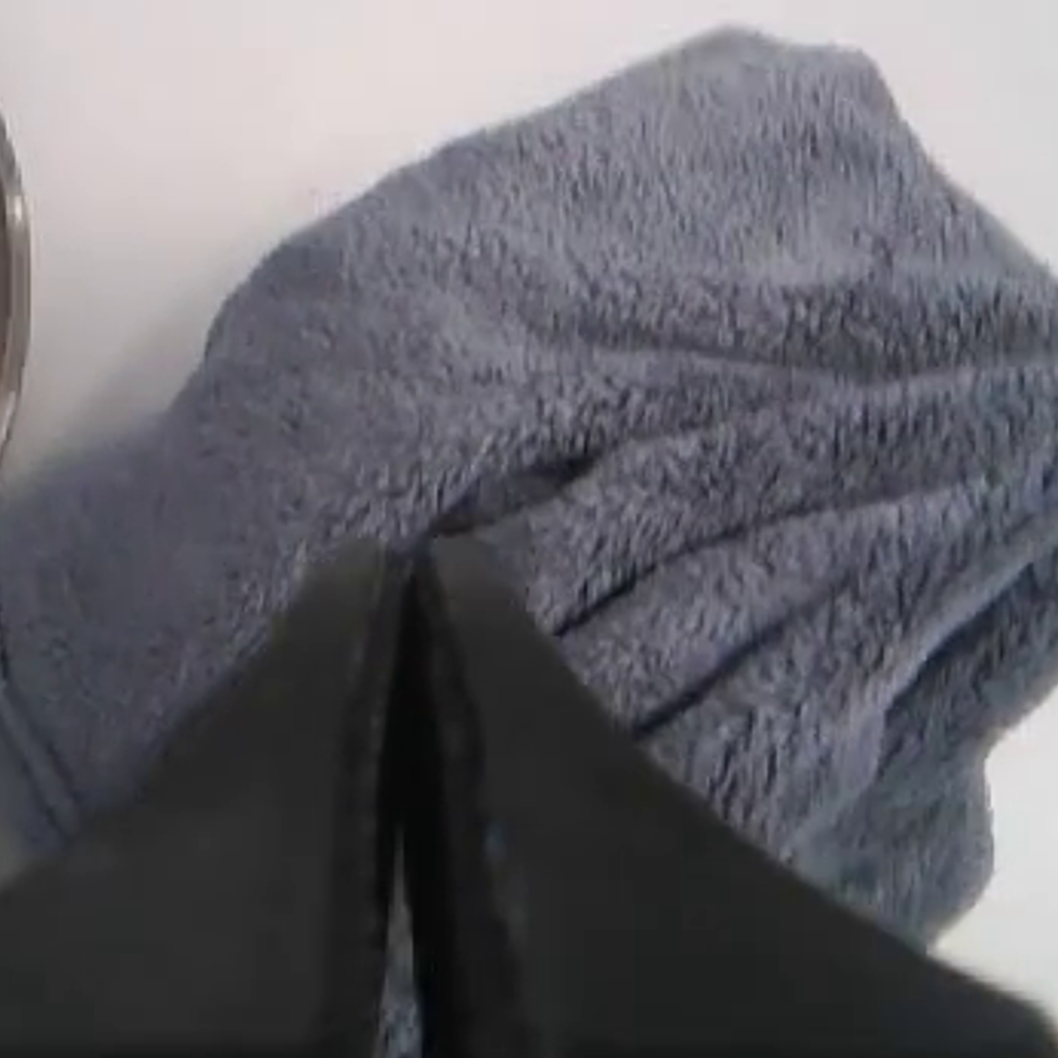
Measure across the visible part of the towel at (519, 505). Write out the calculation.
Physical span ≈ 15.4 cm
Endpoints: (270, 256), (940, 927)
Span in pixels = √((940 - 270)² + (927 - 256)²) = 948 px
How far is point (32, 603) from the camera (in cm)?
25.8
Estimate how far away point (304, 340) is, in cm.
23.0
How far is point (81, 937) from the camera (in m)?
0.062
